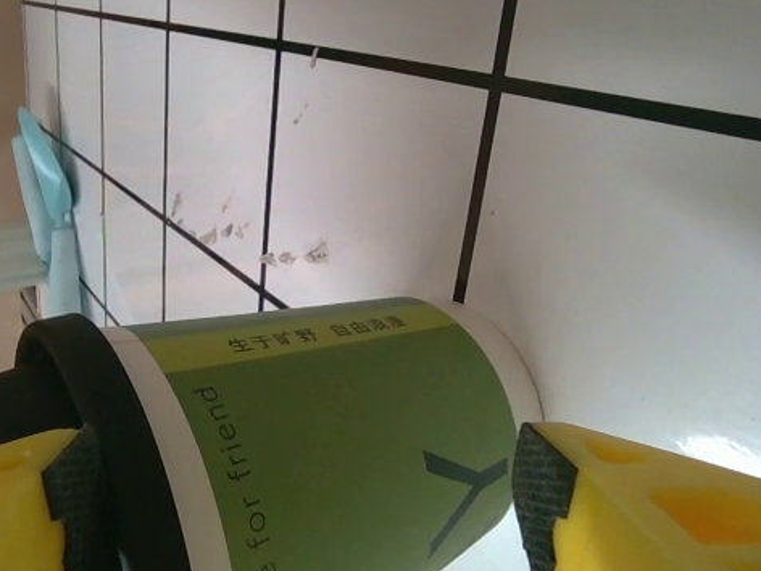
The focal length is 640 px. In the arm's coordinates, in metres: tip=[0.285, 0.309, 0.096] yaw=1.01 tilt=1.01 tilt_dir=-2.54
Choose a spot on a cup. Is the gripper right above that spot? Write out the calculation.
Cup: at (328, 426)
Where the gripper would land: (623, 347)
Offset right in the picture ~ -0.017 m
Offset up in the picture ~ -0.006 m
Picture right, in the arm's axes = (cos(yaw), sin(yaw)) = (cos(1.01), sin(1.01)) = (0.532, 0.847)
Picture up, in the arm's axes = (-sin(yaw), cos(yaw)) = (-0.847, 0.532)
Move = offset right * picture right + offset up * picture up = -0.017 * (0.532, 0.847) + (-0.006) * (-0.847, 0.532) = (-0.004, -0.018) m
Target = tip + move = (0.285, 0.309) + (-0.004, -0.018) = (0.281, 0.291) m
Distance to move = sqrt((-0.004)**2 + (-0.018)**2) = 0.018 m
Lined up (within 0.02 m)? 0.018 < 0.02, so yes
